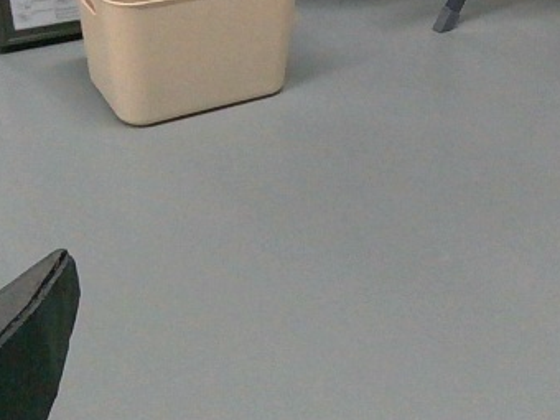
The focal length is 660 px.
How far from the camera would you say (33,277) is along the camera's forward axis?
0.092 m

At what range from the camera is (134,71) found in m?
1.081

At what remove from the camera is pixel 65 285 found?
0.099 meters

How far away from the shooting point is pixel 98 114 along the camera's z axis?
1.187 meters

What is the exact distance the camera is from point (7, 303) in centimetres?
8.6
